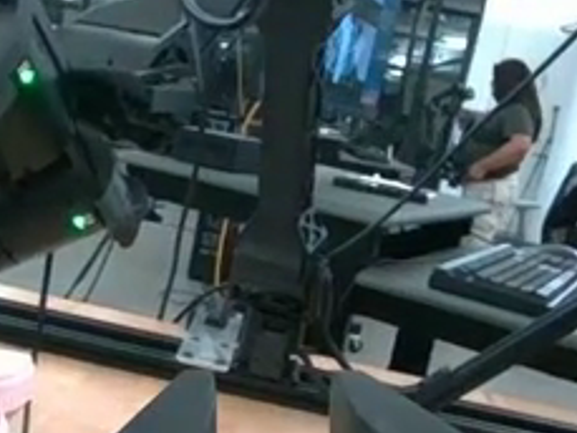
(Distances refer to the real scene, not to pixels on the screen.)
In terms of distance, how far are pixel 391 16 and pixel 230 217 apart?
0.670 m

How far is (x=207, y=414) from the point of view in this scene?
0.089m

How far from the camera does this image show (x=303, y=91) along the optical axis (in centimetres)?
64.6

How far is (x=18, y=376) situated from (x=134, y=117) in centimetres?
19.7

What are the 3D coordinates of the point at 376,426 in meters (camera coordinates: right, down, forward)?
(0.009, 0.022, 0.087)

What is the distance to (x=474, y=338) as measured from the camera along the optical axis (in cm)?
104.1

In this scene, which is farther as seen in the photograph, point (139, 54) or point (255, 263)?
point (255, 263)

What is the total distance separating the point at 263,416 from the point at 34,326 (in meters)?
0.244

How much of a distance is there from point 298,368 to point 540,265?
0.634 metres

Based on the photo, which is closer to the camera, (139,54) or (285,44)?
(139,54)

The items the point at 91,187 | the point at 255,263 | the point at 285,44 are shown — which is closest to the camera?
the point at 91,187

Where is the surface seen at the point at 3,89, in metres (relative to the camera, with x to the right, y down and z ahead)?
(-0.112, -0.050, 0.315)

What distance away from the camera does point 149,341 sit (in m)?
0.808

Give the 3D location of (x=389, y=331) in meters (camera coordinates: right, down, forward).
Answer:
(0.138, 0.162, 1.158)

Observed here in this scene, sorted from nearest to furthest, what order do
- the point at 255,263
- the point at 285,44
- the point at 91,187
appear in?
the point at 91,187 → the point at 285,44 → the point at 255,263

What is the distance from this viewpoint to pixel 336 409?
0.100 metres

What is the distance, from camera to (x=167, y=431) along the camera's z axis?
0.273ft

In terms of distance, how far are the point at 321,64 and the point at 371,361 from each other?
60.8cm

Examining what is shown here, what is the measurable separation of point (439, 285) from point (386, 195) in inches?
10.92

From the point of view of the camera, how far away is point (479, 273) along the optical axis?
1111 millimetres

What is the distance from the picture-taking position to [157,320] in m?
0.890

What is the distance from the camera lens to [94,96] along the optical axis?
383 millimetres
